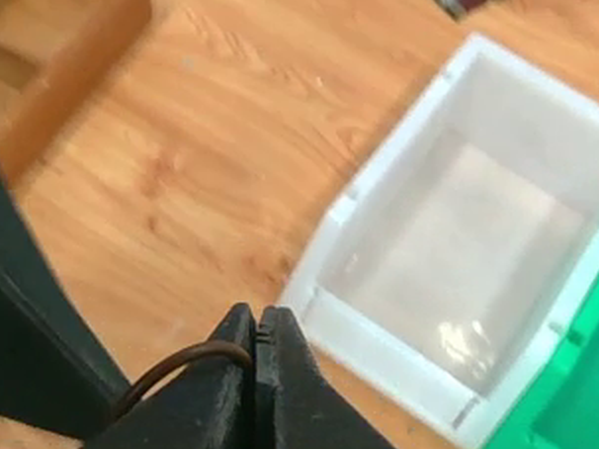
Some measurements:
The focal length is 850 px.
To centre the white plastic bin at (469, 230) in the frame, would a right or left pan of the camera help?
Right.

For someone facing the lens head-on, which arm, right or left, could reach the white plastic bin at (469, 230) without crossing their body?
Left.

